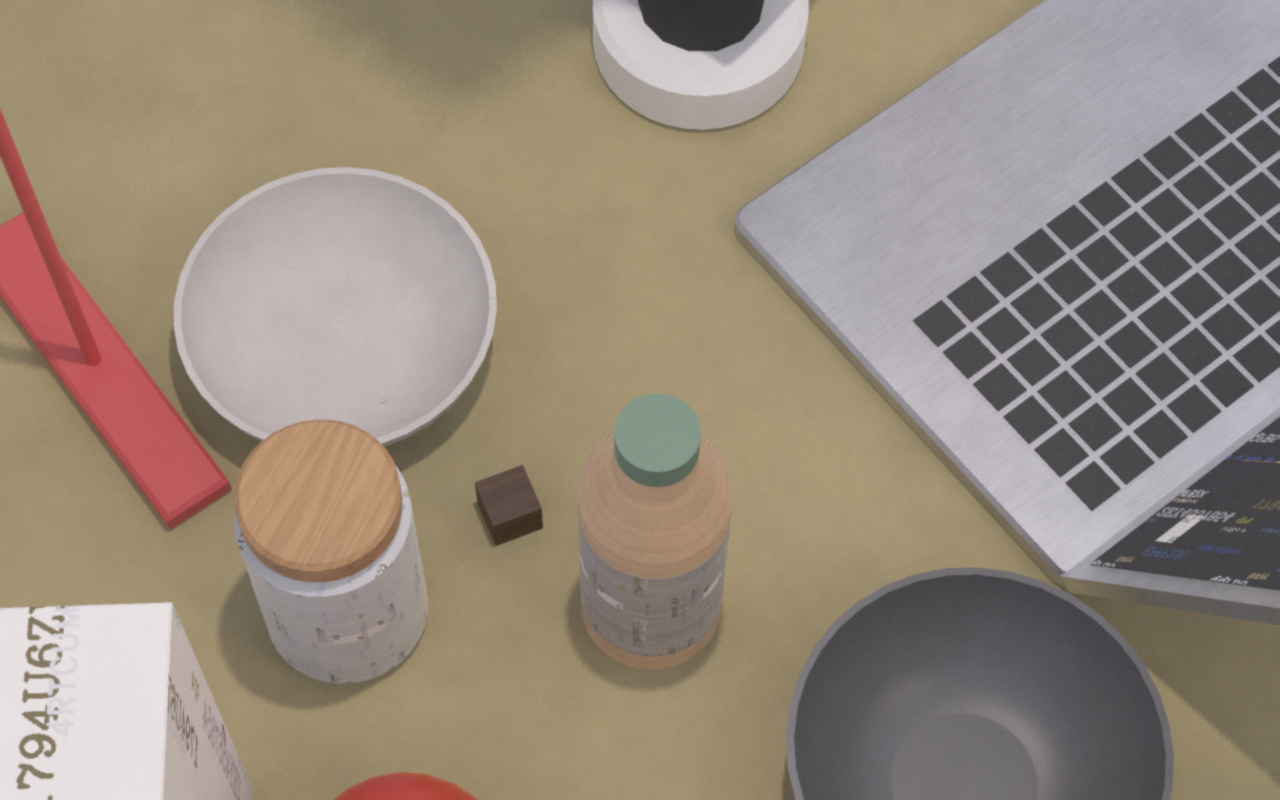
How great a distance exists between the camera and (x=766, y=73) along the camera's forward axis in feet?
3.54

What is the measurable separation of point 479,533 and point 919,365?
19.6 cm

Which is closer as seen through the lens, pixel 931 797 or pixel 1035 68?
pixel 931 797

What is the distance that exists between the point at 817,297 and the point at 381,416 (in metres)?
0.19

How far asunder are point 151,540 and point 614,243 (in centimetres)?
23.5

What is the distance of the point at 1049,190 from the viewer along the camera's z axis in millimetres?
1077

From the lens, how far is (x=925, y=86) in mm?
1100

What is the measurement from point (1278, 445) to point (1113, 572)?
0.09 metres

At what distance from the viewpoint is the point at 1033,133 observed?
1089mm

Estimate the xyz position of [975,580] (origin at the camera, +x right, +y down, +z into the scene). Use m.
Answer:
(0.130, 0.070, 0.961)

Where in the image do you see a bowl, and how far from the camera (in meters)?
(335, 305), 1.057 meters

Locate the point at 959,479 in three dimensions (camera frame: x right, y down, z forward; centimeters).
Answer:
(13.2, 3.3, 102.7)

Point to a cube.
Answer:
(509, 505)

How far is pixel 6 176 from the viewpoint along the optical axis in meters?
1.09

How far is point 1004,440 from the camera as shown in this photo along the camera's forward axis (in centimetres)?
102.4

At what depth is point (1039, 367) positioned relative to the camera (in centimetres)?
103.8

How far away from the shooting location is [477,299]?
1037 mm

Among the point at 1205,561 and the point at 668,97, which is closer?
the point at 1205,561
